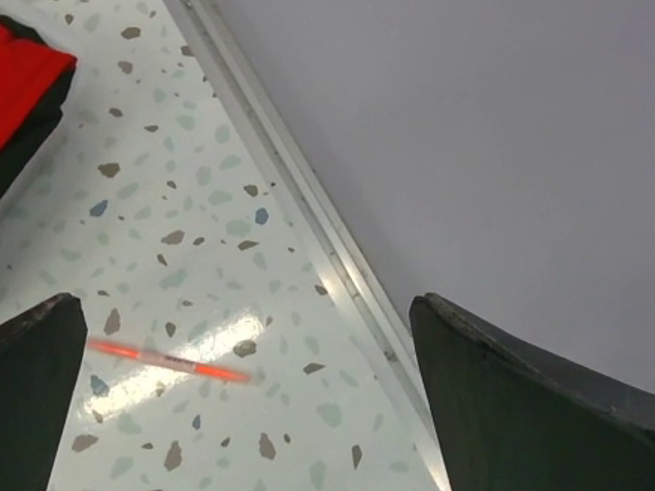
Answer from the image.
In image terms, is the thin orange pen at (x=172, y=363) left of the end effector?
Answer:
Yes.
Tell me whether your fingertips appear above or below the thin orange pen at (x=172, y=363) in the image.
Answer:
In the image, the fingertips are above the thin orange pen at (x=172, y=363).
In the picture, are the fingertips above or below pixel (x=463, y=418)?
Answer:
The fingertips appear above pixel (x=463, y=418) in the picture.
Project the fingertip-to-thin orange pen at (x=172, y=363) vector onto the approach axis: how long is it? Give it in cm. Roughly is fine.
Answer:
Moving straight along its axis, the tool tip reaches the level of the thin orange pen at (x=172, y=363) after 14 centimetres.
